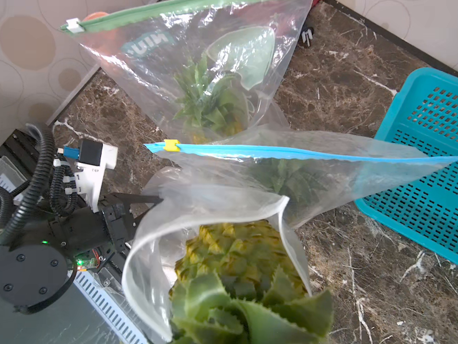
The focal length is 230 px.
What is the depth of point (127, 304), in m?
0.48
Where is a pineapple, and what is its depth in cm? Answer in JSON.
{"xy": [213, 109], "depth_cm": 33.8}
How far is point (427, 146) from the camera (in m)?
0.47
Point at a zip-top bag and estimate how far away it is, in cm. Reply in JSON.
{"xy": [195, 54], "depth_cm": 27.9}
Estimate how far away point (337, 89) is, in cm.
51.7
